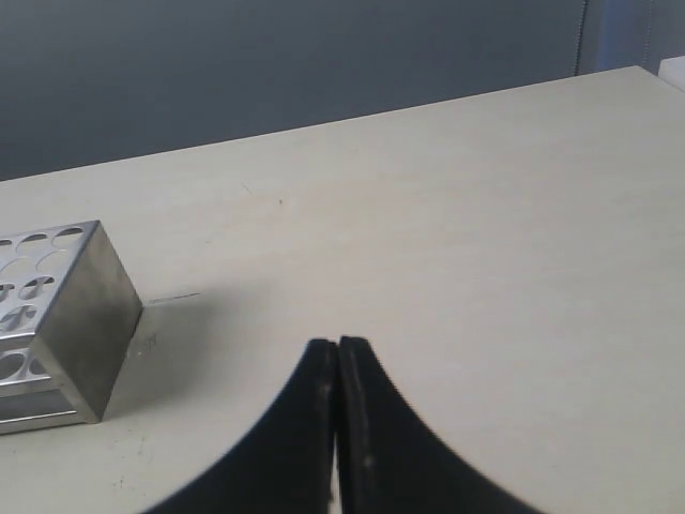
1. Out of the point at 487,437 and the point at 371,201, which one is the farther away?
the point at 371,201
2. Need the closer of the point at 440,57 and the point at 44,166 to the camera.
the point at 440,57
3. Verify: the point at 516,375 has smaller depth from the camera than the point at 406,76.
yes
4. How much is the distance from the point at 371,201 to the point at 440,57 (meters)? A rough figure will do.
0.48 m
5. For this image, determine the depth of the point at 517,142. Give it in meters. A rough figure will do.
0.53 m
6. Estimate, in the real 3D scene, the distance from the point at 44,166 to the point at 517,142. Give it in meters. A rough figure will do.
0.90 m
